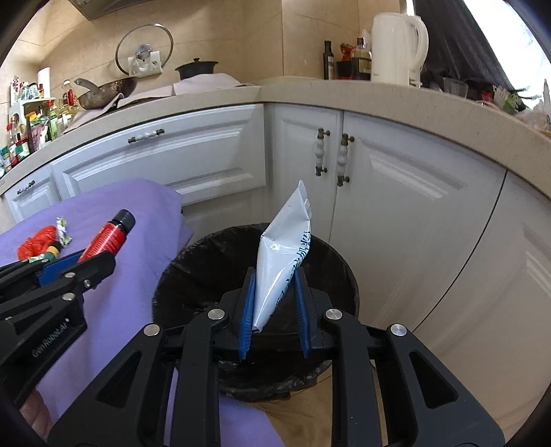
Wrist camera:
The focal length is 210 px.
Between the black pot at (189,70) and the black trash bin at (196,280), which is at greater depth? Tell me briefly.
The black pot is deeper.
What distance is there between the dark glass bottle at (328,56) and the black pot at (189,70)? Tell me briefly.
23 in or so.
